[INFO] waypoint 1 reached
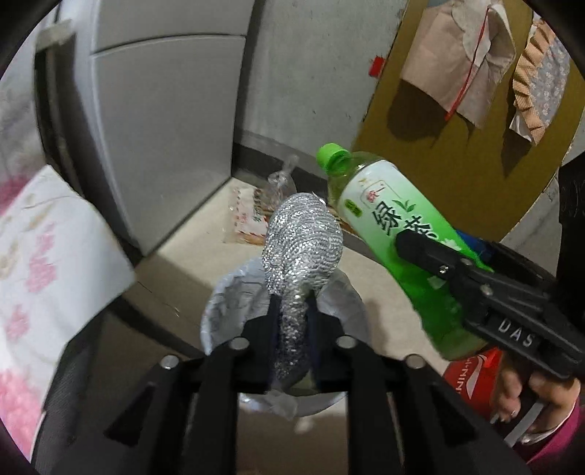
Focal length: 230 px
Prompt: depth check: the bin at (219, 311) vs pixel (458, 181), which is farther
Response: pixel (458, 181)

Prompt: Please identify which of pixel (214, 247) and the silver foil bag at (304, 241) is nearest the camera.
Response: the silver foil bag at (304, 241)

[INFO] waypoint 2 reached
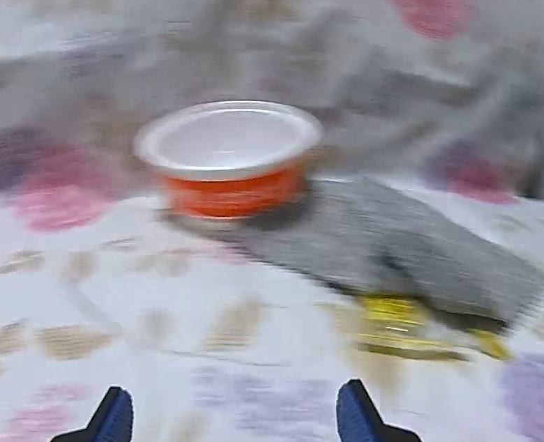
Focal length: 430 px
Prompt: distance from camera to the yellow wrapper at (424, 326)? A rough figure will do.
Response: 271 mm

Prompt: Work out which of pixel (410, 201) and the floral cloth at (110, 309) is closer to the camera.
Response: the floral cloth at (110, 309)

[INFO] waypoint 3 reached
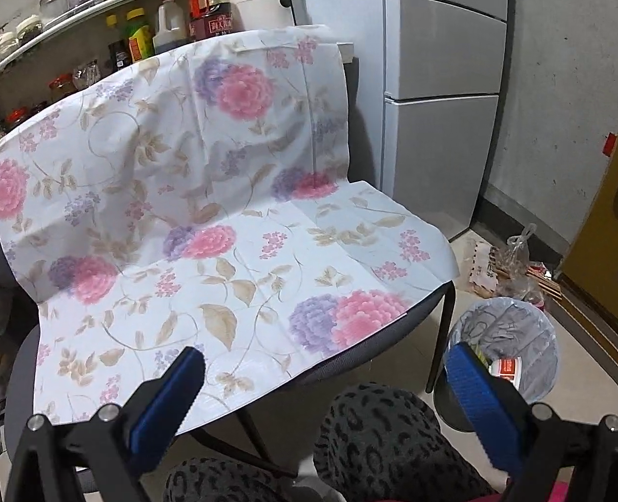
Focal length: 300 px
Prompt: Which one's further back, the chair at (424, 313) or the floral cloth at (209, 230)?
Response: the floral cloth

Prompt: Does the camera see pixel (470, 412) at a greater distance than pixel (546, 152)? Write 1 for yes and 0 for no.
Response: 0

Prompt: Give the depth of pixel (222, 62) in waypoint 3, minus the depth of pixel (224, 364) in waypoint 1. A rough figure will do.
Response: 400 mm

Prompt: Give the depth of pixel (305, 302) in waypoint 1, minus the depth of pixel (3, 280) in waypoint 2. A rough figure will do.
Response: -194 mm

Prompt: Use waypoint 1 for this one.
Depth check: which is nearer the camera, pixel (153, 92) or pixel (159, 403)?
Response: pixel (159, 403)

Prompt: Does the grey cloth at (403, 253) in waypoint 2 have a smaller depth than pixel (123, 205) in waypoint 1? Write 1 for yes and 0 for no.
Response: 1

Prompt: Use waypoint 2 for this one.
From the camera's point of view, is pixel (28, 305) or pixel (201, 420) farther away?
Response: pixel (28, 305)

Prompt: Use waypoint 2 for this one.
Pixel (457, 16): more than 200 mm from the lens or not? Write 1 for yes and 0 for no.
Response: 1

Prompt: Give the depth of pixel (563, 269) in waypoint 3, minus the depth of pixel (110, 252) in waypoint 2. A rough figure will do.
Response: 485 mm

